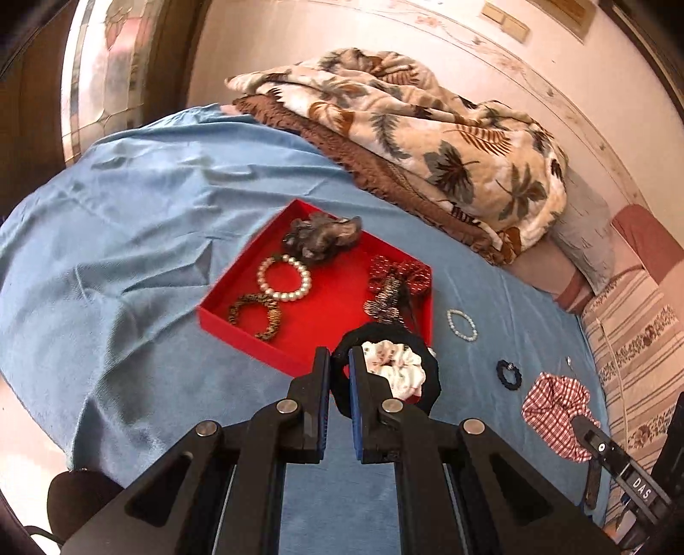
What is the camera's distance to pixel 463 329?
381 millimetres

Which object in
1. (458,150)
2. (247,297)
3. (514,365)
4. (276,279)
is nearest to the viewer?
(247,297)

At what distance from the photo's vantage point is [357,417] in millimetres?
78

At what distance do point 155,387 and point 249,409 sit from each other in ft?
0.28

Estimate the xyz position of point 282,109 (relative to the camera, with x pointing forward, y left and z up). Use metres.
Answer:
(0.558, 0.148, 0.459)

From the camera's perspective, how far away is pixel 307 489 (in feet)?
0.55

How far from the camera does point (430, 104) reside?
1.737ft

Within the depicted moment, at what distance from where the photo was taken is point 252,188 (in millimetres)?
400

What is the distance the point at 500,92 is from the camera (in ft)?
1.80

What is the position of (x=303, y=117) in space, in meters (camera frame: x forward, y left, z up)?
(0.558, 0.092, 0.424)

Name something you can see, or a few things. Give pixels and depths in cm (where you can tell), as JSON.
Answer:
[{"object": "blue sheet", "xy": [128, 255], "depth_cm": 22.8}, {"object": "leaf-print blanket", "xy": [428, 127], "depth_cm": 48.7}, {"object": "black scrunchie", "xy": [432, 384]}, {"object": "red tray", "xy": [244, 318], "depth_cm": 25.1}]

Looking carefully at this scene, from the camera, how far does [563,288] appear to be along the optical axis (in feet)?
1.98

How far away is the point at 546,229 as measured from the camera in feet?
1.56

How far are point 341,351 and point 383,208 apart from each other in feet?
1.50

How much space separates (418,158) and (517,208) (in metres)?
0.27

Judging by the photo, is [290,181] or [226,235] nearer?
[226,235]

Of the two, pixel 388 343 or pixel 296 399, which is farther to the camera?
pixel 388 343

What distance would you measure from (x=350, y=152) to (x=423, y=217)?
22.6 cm
